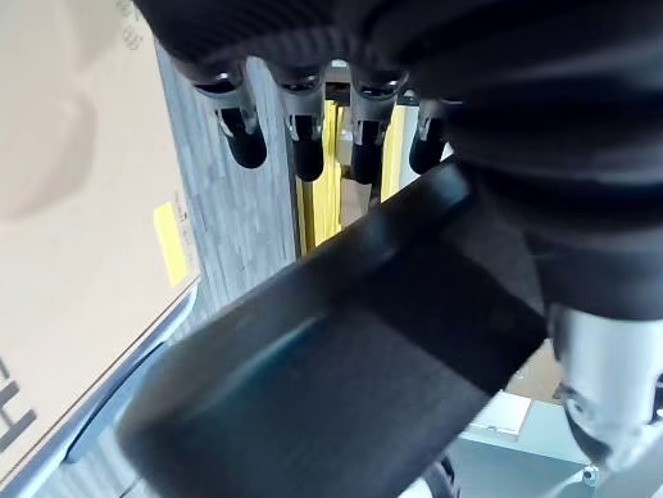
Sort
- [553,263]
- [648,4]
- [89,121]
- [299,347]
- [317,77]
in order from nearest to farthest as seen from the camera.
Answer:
1. [648,4]
2. [553,263]
3. [299,347]
4. [317,77]
5. [89,121]

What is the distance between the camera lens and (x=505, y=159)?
0.202 ft

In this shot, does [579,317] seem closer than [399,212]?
Yes

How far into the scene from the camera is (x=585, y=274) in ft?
0.208

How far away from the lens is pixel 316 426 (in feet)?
0.317

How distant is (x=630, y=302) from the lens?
0.203ft

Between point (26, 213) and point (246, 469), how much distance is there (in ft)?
1.005

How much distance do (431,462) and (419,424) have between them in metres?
0.012

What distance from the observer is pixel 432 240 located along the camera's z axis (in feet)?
0.336

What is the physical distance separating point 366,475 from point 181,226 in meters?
0.444

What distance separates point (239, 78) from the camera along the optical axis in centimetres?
13.5

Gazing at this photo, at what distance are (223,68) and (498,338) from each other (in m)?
0.100

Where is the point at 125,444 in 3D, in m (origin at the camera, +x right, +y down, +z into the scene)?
(-0.036, 0.034, 0.071)

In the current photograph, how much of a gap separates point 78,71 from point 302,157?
25.6cm

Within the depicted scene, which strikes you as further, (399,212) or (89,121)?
(89,121)

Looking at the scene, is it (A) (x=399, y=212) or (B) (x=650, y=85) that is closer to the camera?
(B) (x=650, y=85)

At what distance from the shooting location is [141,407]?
0.070m

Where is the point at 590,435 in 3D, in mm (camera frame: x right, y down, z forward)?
(58, 42, 87)

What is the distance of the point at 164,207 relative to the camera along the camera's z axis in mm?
454

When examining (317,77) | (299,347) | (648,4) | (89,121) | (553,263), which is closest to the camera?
(648,4)

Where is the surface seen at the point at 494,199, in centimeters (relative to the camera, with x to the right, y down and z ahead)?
(3.0, -0.9, 7.2)

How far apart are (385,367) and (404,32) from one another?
0.246 feet

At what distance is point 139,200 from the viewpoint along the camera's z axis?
0.413 m
